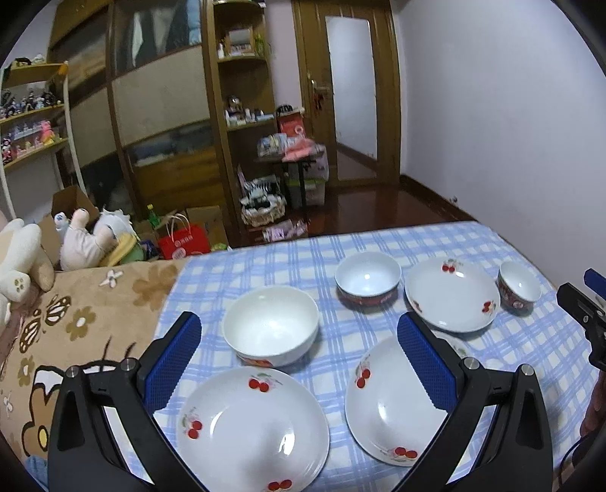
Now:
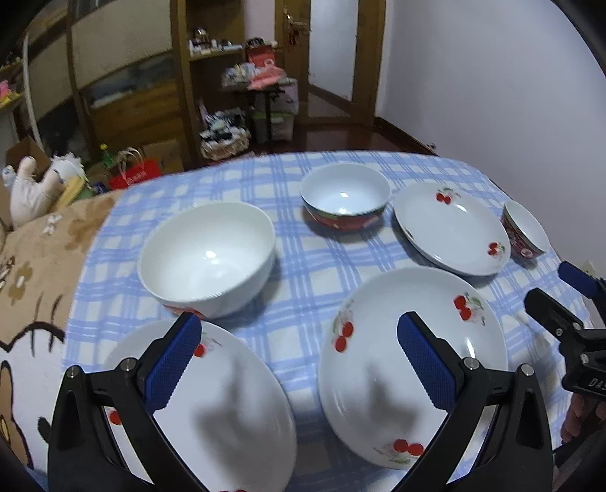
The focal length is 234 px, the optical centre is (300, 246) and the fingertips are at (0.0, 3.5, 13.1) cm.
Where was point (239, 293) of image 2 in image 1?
[295, 351]
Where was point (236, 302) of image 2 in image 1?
[293, 357]
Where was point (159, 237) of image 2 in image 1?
[233, 311]
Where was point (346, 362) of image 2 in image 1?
[365, 394]
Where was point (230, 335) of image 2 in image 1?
[289, 377]
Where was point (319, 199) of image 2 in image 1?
[349, 281]
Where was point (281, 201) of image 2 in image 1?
[321, 281]
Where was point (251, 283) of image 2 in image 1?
[303, 345]
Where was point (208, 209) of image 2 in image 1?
[268, 292]
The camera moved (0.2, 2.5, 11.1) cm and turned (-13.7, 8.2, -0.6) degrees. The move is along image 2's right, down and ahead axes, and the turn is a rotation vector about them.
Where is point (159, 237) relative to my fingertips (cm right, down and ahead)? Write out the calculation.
In image 1: (233, 311)
Lens distortion: too large to triangulate
Depth by eye ≈ 21.4 cm
Right of the camera ≈ -14.8 cm
Down from the camera ≈ -1.0 cm
From the fingertips = (right, down, depth) - fingertips = (-14.8, -1.0, 21.4) - (0.0, 3.5, 13.1) = (-14.8, -4.5, 8.3) cm
Between the fingers? no
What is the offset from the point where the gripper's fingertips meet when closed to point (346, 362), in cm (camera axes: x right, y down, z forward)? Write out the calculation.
In image 1: (365, 394)
Lens distortion: too large to triangulate
Depth by eye ≈ 18.2 cm
Right of the camera ≈ 4.0 cm
Down from the camera ≈ 10.0 cm
From the fingertips = (right, down, depth) - fingertips = (4.0, 10.0, 18.2) - (0.0, 3.5, 13.1) = (4.0, 6.5, 5.1) cm
Between the fingers? no
